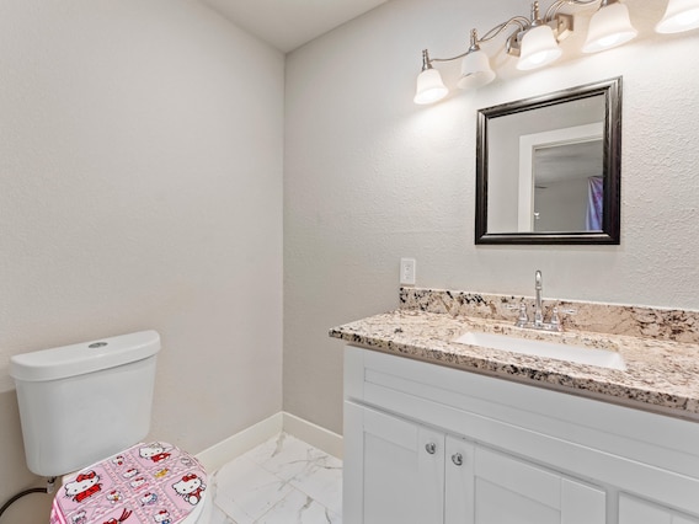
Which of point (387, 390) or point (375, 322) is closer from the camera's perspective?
point (387, 390)

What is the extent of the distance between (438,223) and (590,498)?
1.07 m

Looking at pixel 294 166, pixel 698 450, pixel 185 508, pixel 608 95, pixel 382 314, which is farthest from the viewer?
pixel 294 166

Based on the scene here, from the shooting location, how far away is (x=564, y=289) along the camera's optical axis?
4.15 feet

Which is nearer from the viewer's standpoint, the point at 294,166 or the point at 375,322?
the point at 375,322

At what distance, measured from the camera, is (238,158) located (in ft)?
6.16

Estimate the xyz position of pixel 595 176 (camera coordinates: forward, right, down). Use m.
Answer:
(1.20, 0.88, -0.31)

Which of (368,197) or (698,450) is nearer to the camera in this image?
(698,450)

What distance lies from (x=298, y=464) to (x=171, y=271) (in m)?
1.20

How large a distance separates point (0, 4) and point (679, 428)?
2.25 meters

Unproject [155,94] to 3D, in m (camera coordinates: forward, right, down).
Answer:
(1.54, -0.87, -0.75)

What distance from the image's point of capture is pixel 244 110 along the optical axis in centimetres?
190

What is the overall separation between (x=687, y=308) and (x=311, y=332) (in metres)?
1.63

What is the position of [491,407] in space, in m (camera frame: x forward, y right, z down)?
(0.90, 0.38, 0.39)

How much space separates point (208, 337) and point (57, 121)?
110cm

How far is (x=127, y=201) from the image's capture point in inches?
57.6

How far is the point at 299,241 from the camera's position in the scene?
6.79 feet

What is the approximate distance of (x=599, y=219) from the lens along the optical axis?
1192 millimetres

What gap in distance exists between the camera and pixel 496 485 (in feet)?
2.93

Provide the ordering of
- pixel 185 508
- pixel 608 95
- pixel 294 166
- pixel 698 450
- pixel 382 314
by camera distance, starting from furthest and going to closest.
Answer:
pixel 294 166 > pixel 382 314 > pixel 608 95 > pixel 185 508 > pixel 698 450

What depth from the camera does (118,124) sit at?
4.69 ft

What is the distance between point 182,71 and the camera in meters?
1.64

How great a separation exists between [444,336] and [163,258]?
129 centimetres
